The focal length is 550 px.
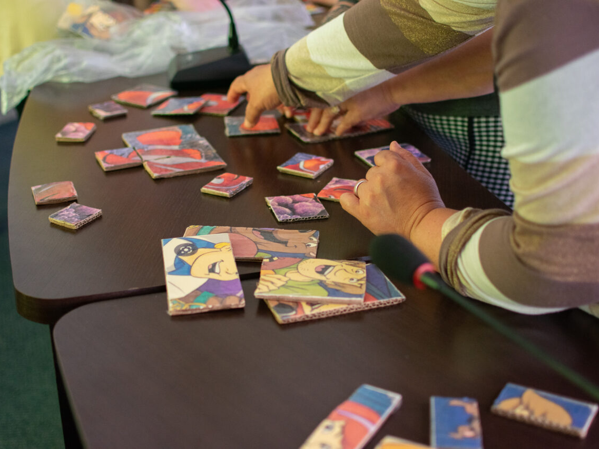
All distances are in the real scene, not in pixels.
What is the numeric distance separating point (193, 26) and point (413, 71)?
2.99 feet

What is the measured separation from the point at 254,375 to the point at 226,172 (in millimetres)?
512

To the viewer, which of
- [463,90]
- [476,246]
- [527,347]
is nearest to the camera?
[527,347]

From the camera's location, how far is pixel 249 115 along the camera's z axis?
3.84 feet

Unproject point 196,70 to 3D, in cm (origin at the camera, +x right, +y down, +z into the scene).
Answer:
(-26, -39, 141)

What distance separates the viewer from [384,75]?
3.28ft

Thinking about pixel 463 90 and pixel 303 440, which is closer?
pixel 303 440

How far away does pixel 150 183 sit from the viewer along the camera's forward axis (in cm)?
96

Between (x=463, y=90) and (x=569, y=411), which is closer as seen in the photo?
(x=569, y=411)

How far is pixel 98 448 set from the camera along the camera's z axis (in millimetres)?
477

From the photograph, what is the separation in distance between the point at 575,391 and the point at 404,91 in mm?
728

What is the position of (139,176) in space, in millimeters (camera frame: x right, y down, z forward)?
(-287, -86, 989)

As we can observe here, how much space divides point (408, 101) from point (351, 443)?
2.70 feet

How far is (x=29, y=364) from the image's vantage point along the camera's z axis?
5.40ft

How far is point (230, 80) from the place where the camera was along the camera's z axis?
1460 mm

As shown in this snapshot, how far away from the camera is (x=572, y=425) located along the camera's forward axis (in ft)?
1.66

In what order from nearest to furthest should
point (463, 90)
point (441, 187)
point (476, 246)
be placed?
point (476, 246) < point (441, 187) < point (463, 90)

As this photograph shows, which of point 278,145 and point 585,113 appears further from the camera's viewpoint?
point 278,145

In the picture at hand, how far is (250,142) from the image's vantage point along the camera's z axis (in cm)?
114

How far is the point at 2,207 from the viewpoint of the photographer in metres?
2.41

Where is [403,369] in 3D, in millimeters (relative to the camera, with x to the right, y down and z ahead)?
(109, 152, 579)

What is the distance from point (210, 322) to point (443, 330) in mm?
267

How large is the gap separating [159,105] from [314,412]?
985mm
